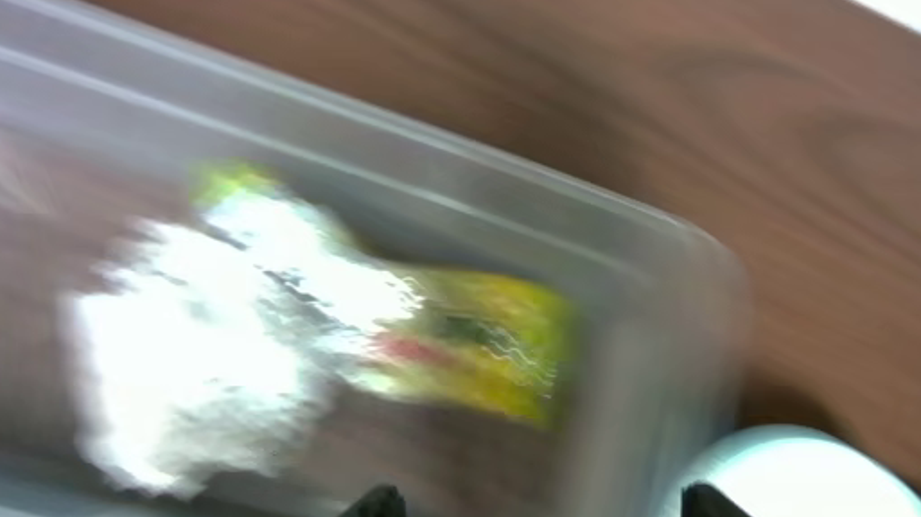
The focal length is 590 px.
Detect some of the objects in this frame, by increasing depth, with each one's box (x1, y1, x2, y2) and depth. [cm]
white plastic packet: [66, 221, 330, 497]; 19.1 cm
yellow snack wrapper: [196, 165, 573, 425]; 22.3 cm

